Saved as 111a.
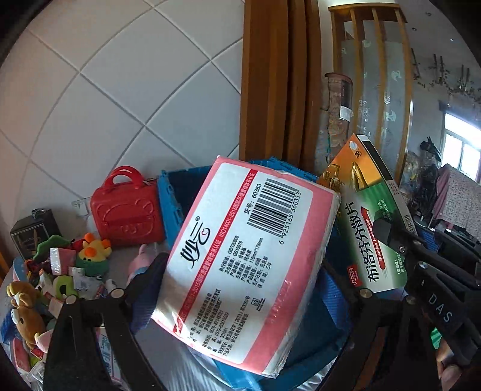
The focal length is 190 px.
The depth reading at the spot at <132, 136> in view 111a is 63.0cm.
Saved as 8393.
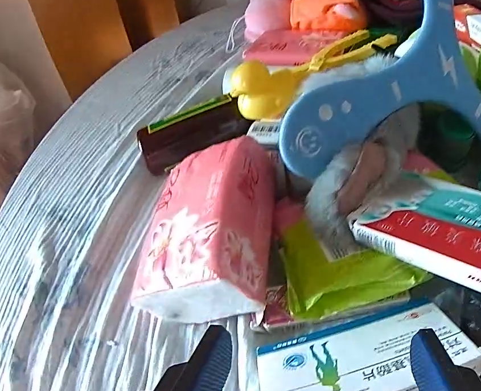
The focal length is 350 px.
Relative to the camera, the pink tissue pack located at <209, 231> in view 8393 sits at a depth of 19.3cm.
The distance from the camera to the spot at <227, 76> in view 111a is 72.1cm.
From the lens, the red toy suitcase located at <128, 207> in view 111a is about 54.9cm away.
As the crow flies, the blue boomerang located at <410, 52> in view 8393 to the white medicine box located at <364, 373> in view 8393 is 21.8cm.
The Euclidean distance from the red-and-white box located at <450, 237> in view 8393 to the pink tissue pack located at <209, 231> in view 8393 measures 13.5cm.
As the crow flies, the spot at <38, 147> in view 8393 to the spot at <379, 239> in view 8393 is 48.4cm.
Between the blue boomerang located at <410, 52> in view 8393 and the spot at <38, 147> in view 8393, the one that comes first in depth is the blue boomerang located at <410, 52> in view 8393.
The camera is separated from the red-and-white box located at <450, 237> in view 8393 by 16.6cm.
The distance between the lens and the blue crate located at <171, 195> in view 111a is 35.8cm.
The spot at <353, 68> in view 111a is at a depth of 94.1cm.
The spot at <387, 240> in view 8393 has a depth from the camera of 18.1cm.
